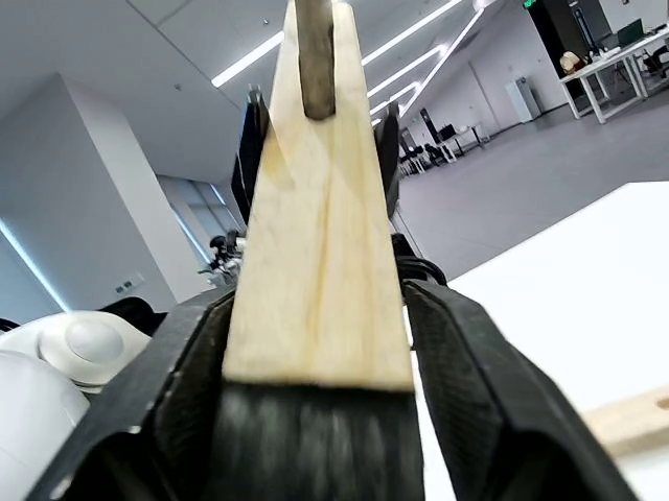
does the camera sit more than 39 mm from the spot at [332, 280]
yes

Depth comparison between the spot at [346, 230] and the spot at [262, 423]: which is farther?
the spot at [346, 230]

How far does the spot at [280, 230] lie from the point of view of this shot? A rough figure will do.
88 mm

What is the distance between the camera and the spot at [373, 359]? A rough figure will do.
68 mm

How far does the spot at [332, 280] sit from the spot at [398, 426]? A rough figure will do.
35 mm

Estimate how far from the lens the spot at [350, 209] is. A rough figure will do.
91 mm

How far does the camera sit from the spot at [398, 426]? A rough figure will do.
63 mm

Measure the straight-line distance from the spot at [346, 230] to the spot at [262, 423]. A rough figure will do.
51 mm

